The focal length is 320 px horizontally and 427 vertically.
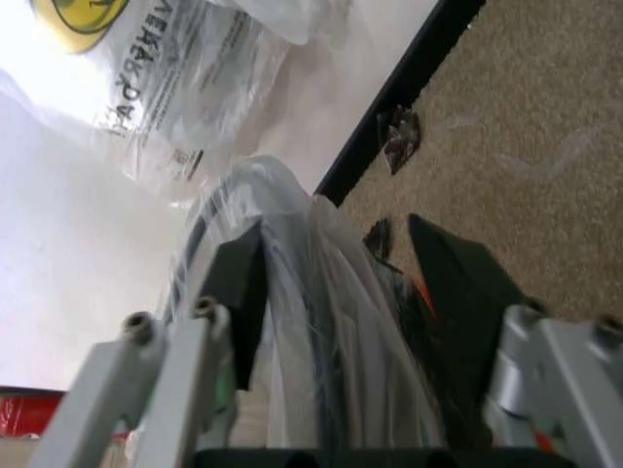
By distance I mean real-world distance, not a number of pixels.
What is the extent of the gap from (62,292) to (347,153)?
20.08 inches

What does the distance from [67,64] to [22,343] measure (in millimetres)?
526

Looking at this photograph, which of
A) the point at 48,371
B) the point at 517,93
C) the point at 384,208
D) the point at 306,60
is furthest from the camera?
the point at 48,371

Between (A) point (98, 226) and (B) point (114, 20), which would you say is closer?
(B) point (114, 20)

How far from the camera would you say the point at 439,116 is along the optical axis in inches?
15.78

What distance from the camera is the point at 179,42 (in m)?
0.299

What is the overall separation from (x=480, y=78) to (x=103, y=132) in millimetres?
415

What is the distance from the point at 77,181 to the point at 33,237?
0.381 feet

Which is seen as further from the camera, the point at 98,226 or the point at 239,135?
the point at 98,226

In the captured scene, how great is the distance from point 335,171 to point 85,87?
1.035 feet

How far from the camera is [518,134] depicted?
0.320m

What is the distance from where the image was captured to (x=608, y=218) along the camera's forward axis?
0.824 ft

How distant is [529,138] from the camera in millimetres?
311

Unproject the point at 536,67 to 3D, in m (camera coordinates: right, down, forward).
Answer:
(0.230, -0.129, 0.317)

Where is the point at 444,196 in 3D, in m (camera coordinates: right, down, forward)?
(0.160, -0.036, 0.374)

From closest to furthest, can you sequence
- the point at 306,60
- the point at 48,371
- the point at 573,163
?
the point at 573,163
the point at 306,60
the point at 48,371

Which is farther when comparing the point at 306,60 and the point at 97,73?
the point at 306,60

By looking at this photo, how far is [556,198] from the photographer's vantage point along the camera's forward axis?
0.283 meters

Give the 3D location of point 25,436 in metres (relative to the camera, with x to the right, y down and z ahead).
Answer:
(-0.647, 0.339, 0.719)

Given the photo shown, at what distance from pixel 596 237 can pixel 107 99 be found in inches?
17.32

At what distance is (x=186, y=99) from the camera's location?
314 millimetres

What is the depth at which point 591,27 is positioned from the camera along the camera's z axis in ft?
0.939

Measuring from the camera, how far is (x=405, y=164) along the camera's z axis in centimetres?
43.3
